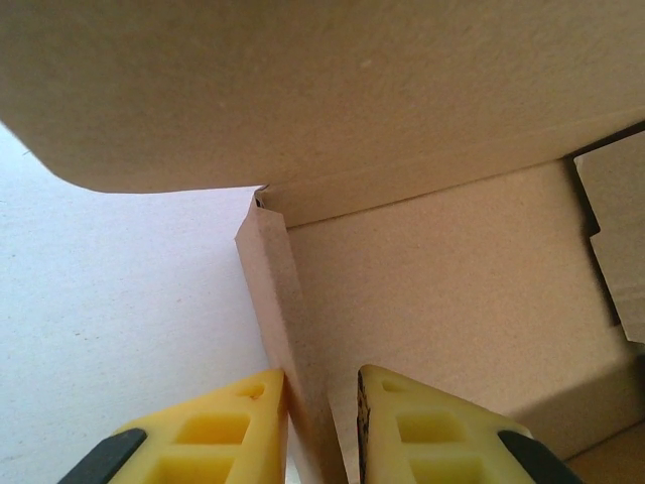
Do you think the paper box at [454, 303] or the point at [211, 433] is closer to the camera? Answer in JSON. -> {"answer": "point at [211, 433]"}
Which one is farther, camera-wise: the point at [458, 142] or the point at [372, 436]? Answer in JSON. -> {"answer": "point at [458, 142]"}
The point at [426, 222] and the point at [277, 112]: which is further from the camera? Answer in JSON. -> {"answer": "point at [426, 222]"}
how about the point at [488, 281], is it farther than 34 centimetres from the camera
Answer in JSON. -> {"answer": false}
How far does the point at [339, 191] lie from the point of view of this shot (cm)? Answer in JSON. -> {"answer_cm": 10.0}
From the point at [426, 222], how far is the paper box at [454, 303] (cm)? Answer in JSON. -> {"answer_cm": 3.0}
